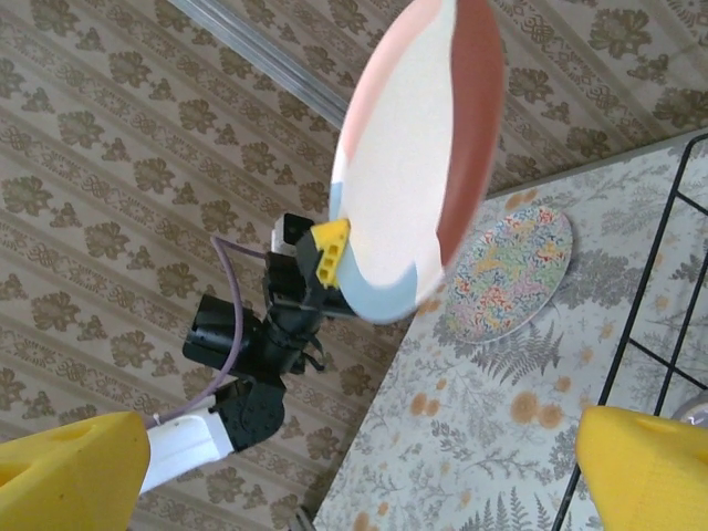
Query: I'm trying to figure out how much farther back point <318, 398> is than point <605, 281>. Any idea?
1: 34.6 cm
2: 51.6 cm
Result: 1: 34.6 cm
Query: For point <32, 245> and point <312, 493>, whose distance to the camera is larger?
1: point <312, 493>
2: point <32, 245>
Result: 1: point <312, 493>
Query: From the camera, how far is point <261, 381>?
1: 45.7 cm
2: 32.5 cm
Result: 1: 45.7 cm
Query: depth of point <14, 159>
1: 40.0 cm
2: 70.2 cm
Result: 2: 70.2 cm
Query: Could you work out the distance between point <157, 27> and point <32, 245>?
1: 82.1 cm
2: 149.5 cm
3: 45.0 cm
4: 272.4 cm
Result: 3: 45.0 cm
Query: Point <157, 27> is how far from the camera?
1: 114.3 cm
2: 79.5 cm
Result: 2: 79.5 cm
